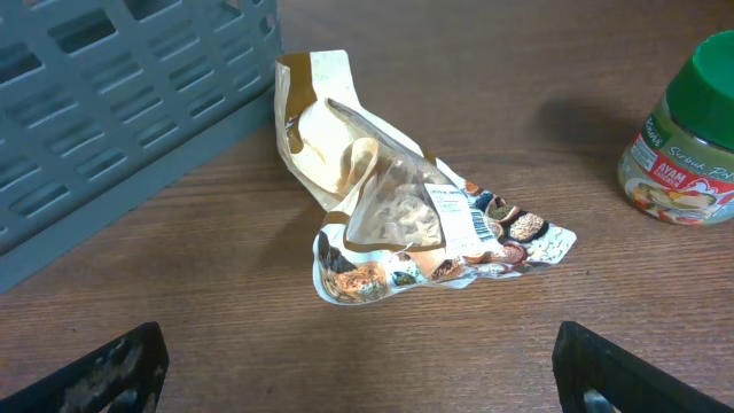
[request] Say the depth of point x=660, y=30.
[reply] ~33.1 cm
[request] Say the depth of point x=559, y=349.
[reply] ~9.2 cm
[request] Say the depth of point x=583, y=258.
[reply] ~21.1 cm
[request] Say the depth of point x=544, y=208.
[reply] ~23.3 cm
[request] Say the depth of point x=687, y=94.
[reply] ~17.7 cm
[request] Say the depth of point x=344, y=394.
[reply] ~18.3 cm
